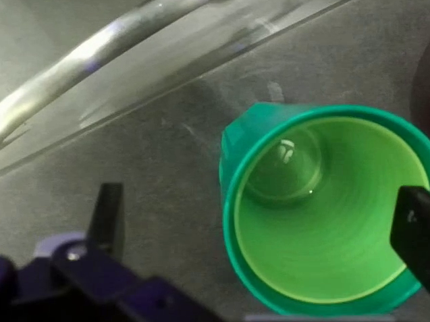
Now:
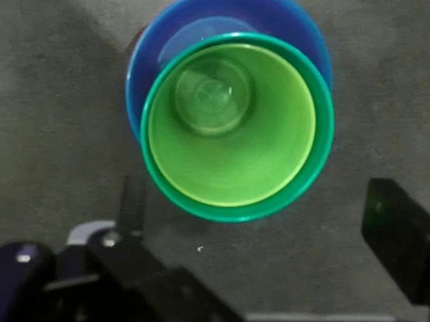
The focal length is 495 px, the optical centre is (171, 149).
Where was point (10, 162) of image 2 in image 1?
hidden
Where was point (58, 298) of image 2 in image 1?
on the gripper
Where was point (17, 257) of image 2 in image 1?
on the gripper
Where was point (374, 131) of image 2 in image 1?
out of view
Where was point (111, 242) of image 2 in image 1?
on the gripper
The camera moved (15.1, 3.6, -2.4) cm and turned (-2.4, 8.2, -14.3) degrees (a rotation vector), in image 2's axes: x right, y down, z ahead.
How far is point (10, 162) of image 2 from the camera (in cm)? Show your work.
In image 1: hidden, so can't triangulate
Depth ≈ 33.7 cm
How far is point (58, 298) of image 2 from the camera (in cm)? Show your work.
In image 1: it moves with the camera, so can't triangulate
Depth ≈ 11.0 cm
